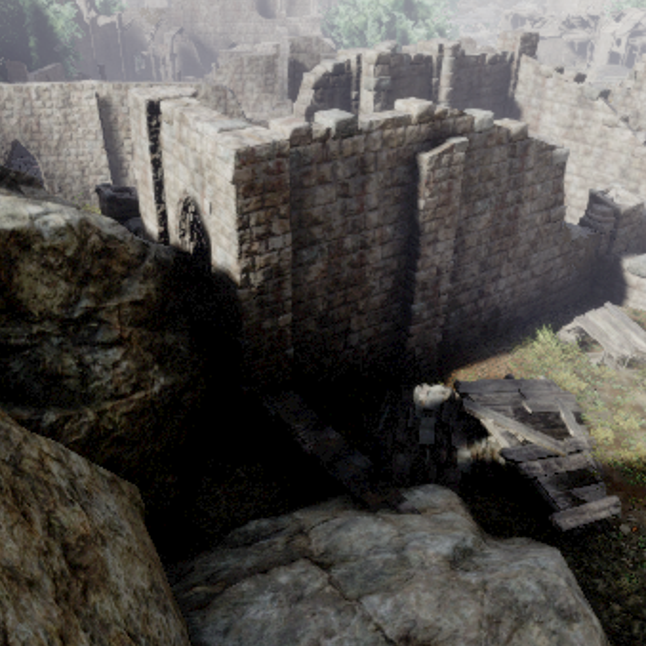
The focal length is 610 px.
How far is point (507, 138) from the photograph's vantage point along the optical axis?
16.2 metres

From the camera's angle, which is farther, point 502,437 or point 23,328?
point 502,437

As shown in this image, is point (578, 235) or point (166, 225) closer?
point (166, 225)

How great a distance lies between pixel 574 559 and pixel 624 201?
14.1 meters

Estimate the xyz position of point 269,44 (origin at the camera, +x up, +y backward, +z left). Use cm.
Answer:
(3155, -6764, 609)

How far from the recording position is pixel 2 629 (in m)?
4.95

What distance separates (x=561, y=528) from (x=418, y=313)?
658 cm

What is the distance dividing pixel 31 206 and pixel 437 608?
30.0ft

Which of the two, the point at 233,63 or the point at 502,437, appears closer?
the point at 502,437

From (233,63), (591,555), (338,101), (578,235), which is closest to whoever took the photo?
(591,555)

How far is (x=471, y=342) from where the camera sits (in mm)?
19421

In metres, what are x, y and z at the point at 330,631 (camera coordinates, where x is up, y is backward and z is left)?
(-4.44, -9.00, -0.10)

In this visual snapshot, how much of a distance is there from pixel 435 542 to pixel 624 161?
826 inches

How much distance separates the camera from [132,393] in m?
10.4

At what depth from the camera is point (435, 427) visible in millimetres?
14606

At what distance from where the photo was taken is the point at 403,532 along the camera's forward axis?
35.6 feet

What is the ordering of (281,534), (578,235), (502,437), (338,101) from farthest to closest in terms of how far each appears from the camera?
(338,101)
(578,235)
(502,437)
(281,534)

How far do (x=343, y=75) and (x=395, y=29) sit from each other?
52018mm

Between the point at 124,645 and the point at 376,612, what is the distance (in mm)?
3970

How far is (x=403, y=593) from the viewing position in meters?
9.38

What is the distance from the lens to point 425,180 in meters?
14.6

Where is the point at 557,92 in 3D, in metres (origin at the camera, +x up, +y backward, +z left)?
(10.29, -26.87, -10.38)

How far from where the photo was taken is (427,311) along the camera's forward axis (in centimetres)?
1683
